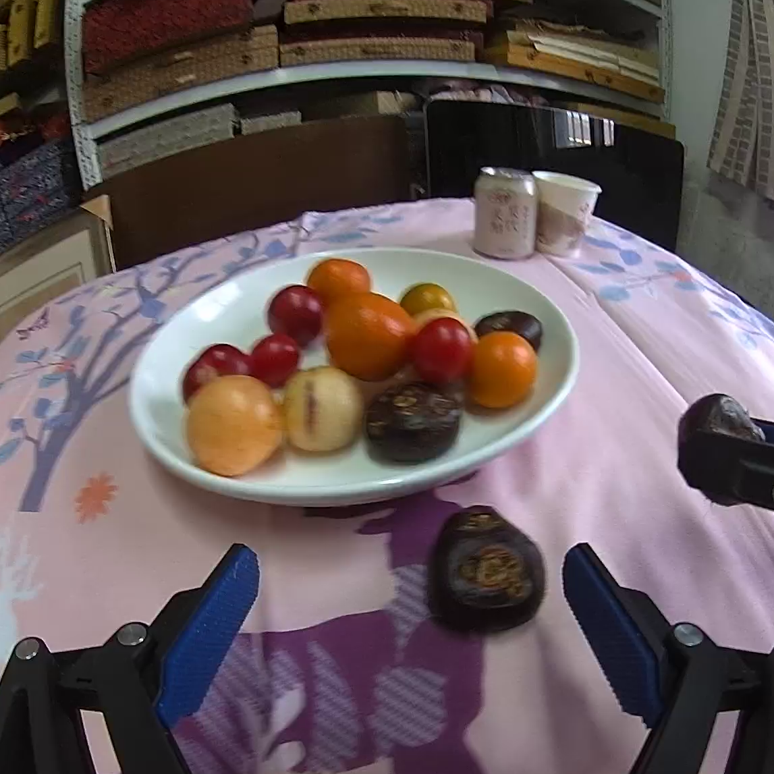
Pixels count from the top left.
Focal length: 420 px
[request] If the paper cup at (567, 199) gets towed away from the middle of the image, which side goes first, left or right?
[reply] Right
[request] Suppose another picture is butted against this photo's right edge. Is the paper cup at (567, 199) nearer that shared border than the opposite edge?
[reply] Yes
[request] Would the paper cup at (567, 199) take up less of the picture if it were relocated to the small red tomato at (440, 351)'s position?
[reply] No
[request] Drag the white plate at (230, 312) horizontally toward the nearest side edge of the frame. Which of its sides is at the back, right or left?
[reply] Right
